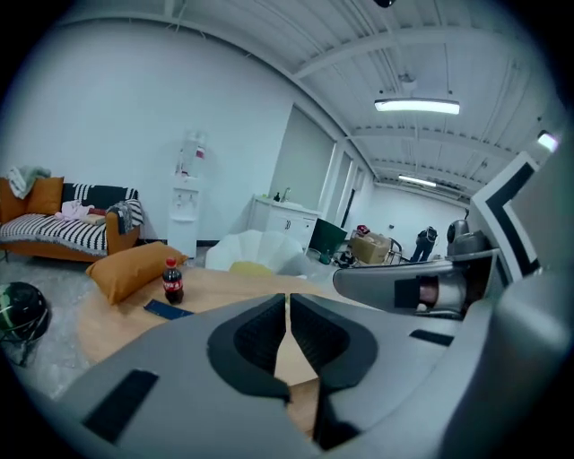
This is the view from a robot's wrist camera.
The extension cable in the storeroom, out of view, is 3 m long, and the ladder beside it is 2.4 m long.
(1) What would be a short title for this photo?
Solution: Robot gripper in a large white room
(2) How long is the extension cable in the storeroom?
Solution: The extension cable is 3 m long.
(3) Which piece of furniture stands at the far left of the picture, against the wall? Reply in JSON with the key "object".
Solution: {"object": "sofa"}
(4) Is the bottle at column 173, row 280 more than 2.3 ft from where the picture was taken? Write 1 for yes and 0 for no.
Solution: 0
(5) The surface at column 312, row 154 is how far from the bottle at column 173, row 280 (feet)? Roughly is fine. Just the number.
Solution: 9
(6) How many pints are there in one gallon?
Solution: 8 pints
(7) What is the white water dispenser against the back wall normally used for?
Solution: It is used for serving drinking water.
